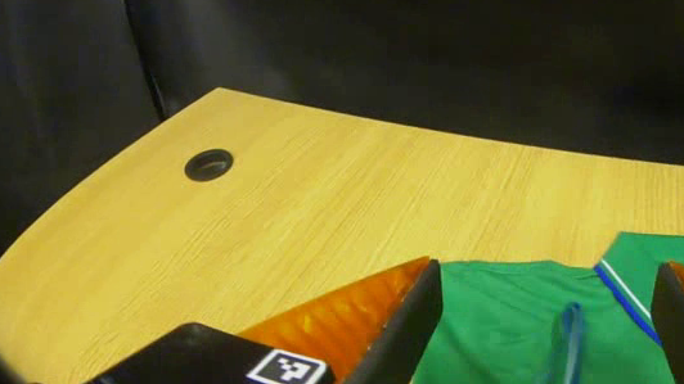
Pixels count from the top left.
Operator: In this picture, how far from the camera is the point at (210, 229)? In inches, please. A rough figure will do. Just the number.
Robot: 14
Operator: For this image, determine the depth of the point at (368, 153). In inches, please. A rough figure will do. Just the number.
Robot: 15
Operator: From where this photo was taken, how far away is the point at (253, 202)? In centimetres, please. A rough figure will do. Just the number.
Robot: 37
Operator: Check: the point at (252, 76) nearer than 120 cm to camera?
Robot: yes
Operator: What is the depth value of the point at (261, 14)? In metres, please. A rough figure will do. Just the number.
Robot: 0.49
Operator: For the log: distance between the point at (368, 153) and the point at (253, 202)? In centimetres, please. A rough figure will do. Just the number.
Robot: 12
